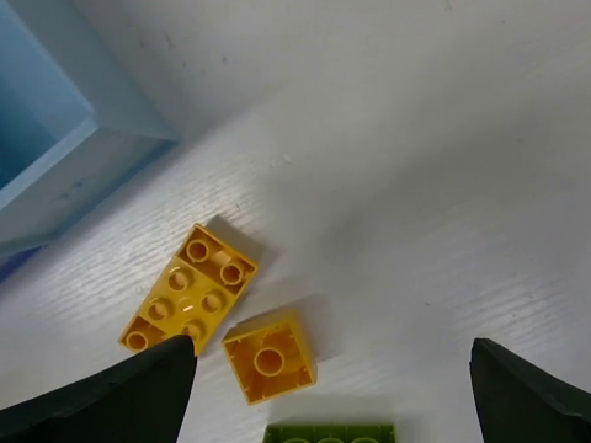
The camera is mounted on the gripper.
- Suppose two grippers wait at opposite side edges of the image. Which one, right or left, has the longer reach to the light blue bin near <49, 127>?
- right
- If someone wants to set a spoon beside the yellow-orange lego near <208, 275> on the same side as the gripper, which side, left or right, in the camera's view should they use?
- right
